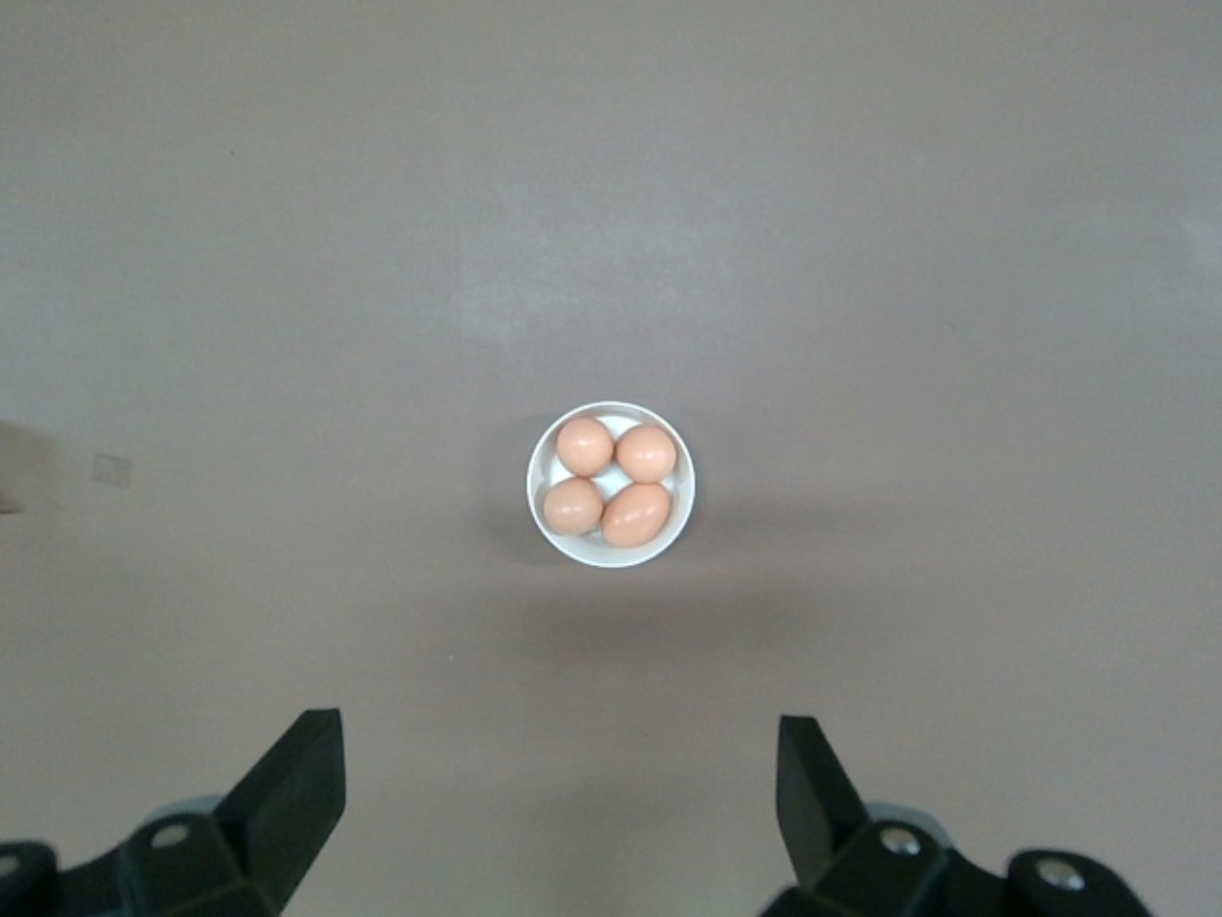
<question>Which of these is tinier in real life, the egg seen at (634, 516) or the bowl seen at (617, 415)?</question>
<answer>the egg</answer>
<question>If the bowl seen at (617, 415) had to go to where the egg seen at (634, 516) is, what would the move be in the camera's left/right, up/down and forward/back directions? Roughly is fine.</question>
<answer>1 centimetre right, then 7 centimetres down, then 2 centimetres back</answer>
